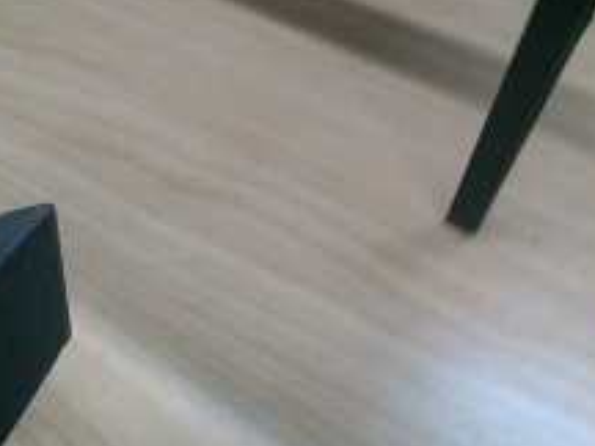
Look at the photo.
In this image, the depth of the spot at (447, 273) is roughly 230 mm.
In the real scene, the spot at (389, 403) and the spot at (362, 229) are separated by 69 mm, point to point.
The vector from the spot at (320, 315) to the spot at (166, 152) has a length of 98 mm.
The distance from the camera to the spot at (320, 315) is 217 mm.
Measured from the camera, the spot at (362, 229) is 239 mm away.
